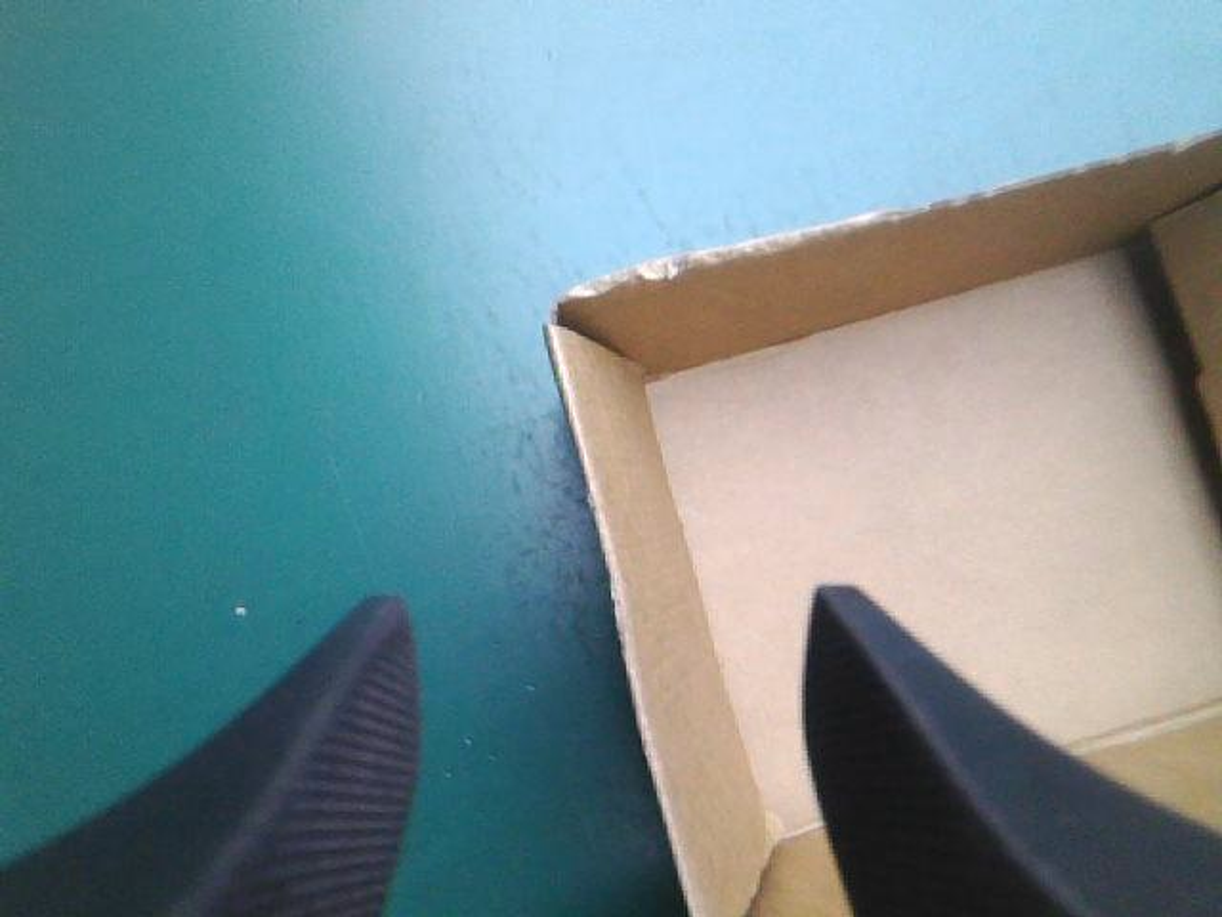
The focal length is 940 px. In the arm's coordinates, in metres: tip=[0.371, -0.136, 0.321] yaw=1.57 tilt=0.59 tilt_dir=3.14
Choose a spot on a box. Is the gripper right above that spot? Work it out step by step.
Box: at (944, 409)
Where the gripper would land: (611, 638)
Offset right in the picture ≈ 0.133 m
Offset up in the picture ≈ 0.084 m
Picture right, in the arm's axes = (cos(yaw), sin(yaw)) = (cos(1.57), sin(1.57)) = (0.001, 1.000)
Picture up, in the arm's axes = (-sin(yaw), cos(yaw)) = (-1.000, 0.001)
Move = offset right × picture right + offset up × picture up = 0.133 × (0.001, 1.000) + 0.084 × (-1.000, 0.001) = (-0.084, 0.133) m
Goal = tip + move = (0.371, -0.136) + (-0.084, 0.133) = (0.287, -0.003) m
Distance to move = √((-0.084)² + 0.133²) = 0.157 m
Lined up (within 0.02 m)? 0.157 ≥ 0.02, so no
